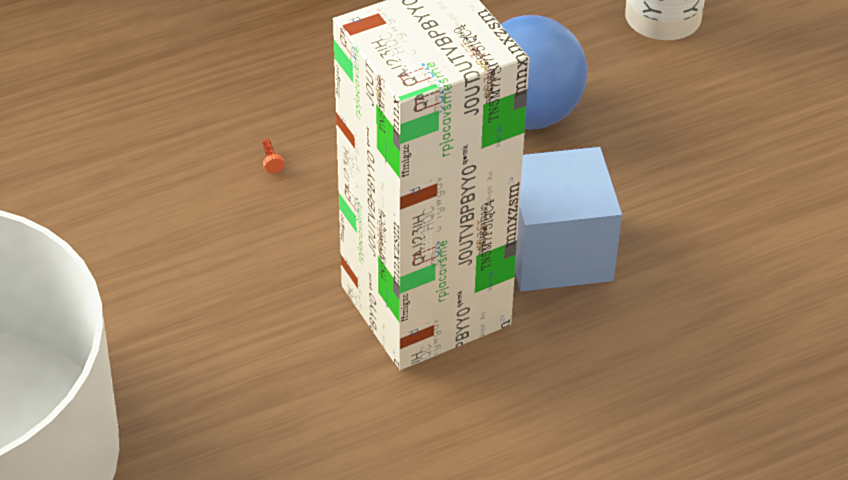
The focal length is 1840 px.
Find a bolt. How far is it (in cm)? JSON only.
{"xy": [272, 158], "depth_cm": 106.1}
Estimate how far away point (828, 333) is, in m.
0.989
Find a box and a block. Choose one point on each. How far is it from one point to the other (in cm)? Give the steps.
Box: pixel (429, 170), depth ≈ 87.1 cm
Block: pixel (566, 220), depth ≈ 97.2 cm
Offset across the image ≈ 7.6 cm
Depth offset = 97.2 - 87.1 = 10.1 cm
Straight-line distance = √(offset across the image² + depth offset²) = √(7.6² + 10.1²) = 12.6 cm
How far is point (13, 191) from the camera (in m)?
1.057
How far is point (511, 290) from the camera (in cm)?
96.9
